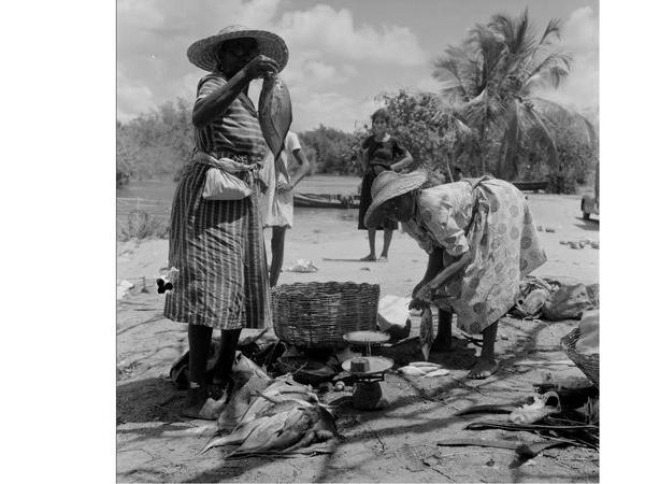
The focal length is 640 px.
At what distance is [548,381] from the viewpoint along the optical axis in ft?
10.4

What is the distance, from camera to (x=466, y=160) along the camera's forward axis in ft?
63.8

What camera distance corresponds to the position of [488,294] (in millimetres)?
3590

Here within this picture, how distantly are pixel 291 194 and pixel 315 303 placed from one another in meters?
2.16

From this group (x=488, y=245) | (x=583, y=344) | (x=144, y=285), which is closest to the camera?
(x=583, y=344)

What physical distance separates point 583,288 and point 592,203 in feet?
28.5

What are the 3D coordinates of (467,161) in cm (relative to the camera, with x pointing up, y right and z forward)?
(245, 443, 1942)

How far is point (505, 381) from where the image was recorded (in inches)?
139

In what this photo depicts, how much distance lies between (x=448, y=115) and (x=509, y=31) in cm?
371

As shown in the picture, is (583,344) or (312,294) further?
(312,294)

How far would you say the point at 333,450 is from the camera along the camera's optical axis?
8.76ft

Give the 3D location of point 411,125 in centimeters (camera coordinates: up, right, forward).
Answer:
(276, 210, 1504)

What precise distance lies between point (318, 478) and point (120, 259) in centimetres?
629

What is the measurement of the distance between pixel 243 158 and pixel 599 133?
5.27 ft

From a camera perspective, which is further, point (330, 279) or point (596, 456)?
point (330, 279)

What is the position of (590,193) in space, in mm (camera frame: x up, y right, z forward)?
(1125, 6168, 14499)

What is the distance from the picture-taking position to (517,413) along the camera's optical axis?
9.43 ft

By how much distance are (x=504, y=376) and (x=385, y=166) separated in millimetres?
3769

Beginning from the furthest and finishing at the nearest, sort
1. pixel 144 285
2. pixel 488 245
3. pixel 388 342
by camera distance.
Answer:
pixel 144 285
pixel 388 342
pixel 488 245

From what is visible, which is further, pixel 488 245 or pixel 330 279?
pixel 330 279

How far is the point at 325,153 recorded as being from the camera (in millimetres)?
16287

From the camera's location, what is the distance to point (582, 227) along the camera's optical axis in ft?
39.4

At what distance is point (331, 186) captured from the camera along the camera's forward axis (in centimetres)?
1655
